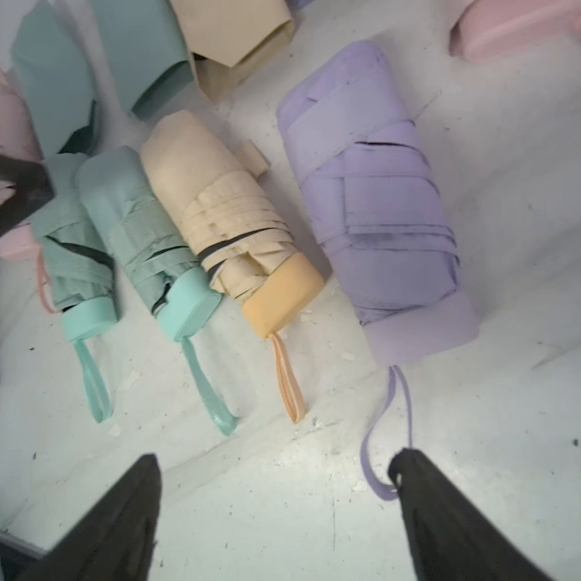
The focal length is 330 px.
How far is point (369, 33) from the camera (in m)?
0.206
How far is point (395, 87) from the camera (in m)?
0.171
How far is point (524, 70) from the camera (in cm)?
16.8
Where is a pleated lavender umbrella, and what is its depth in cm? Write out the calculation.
Location: (385, 236)
Edge pixels: (323, 65), (427, 354)
Apparent size = √((427 - 323)² + (354 - 65)²) = 307 px
Physical size ≈ 15.4 cm
Depth = focal length · physical size / apparent size = 330 · 15.4 / 307 = 16.6 cm
